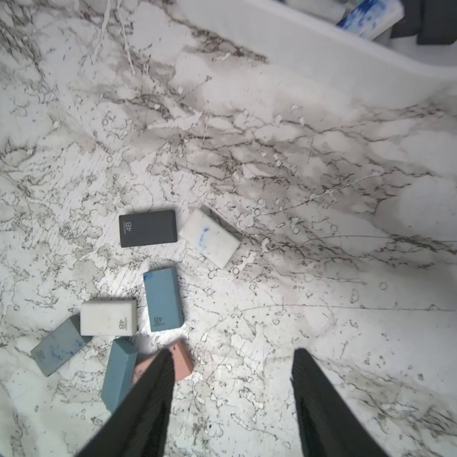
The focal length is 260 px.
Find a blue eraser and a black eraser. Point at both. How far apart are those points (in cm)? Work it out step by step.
Blue eraser: at (161, 281), depth ≈ 20.5 cm
Black eraser: at (146, 229), depth ≈ 20.9 cm
Difference across the image ≈ 4.1 cm
Depth difference = 20.9 − 20.5 = 0.4 cm
Straight-line distance = √(difference across the image² + depth difference²) = √(4.1² + 0.4²) = 4.1 cm
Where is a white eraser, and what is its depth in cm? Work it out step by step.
Position in the image: (202, 232)
Edge pixels: (187, 221), (231, 256)
Size in pixels = √((231 − 187)² + (256 − 221)²) = 56 px
Physical size ≈ 4.4 cm
Depth = focal length × physical size / size in pixels = 260 × 4.4 / 56 = 20.4 cm
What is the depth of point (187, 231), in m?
0.20
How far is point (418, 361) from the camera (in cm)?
19.1
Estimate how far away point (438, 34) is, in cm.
19.0
